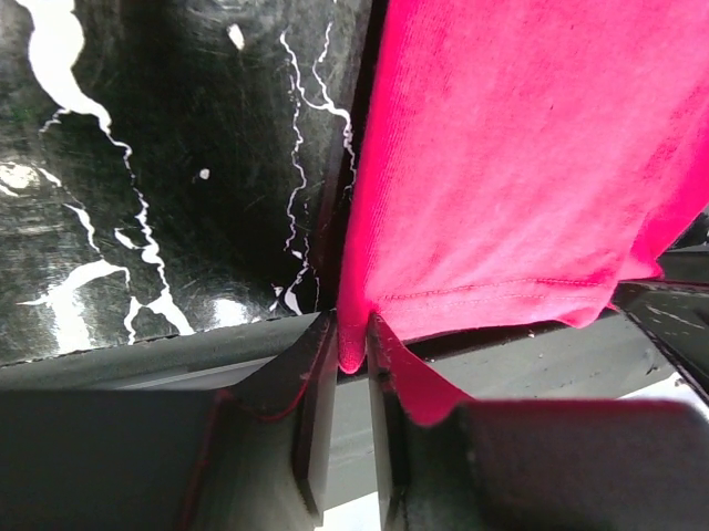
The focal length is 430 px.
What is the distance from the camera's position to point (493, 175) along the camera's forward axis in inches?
5.00

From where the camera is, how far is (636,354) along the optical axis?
0.305m

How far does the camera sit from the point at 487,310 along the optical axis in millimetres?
164

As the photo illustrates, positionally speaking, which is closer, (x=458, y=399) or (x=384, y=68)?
(x=458, y=399)

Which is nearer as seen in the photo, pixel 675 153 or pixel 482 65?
pixel 482 65

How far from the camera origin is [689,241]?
0.728ft

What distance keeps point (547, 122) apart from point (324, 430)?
104 millimetres

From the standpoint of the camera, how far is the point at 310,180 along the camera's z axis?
4.36 inches

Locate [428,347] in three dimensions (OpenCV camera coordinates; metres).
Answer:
(0.032, 0.034, 0.190)

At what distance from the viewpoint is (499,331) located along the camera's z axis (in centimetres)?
20.7

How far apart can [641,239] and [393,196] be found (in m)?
0.127

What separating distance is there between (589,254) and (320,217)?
11.3 cm

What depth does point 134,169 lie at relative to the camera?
0.299 feet

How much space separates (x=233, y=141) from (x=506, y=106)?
0.237ft

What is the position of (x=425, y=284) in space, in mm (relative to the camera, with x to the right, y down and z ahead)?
(23, 5, 143)

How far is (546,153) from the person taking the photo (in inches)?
5.11

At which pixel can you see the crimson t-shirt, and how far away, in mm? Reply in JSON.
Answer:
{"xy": [521, 166], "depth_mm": 129}
